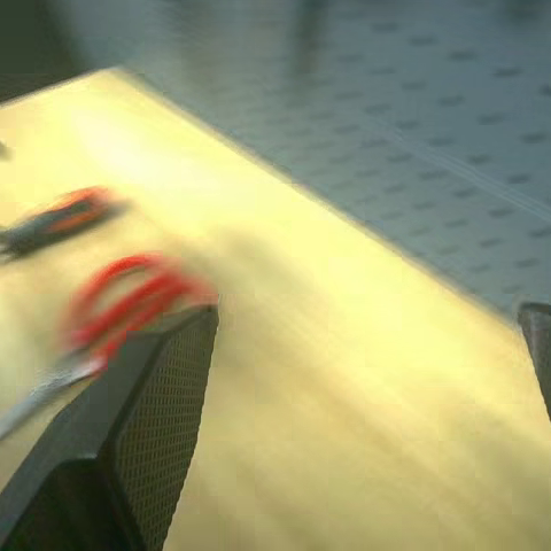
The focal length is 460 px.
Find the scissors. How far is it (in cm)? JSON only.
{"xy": [84, 361], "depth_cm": 27.7}
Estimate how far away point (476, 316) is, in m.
0.314
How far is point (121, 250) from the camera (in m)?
0.340
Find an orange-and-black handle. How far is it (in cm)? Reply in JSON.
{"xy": [87, 207], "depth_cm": 35.7}
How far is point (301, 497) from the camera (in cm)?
23.7
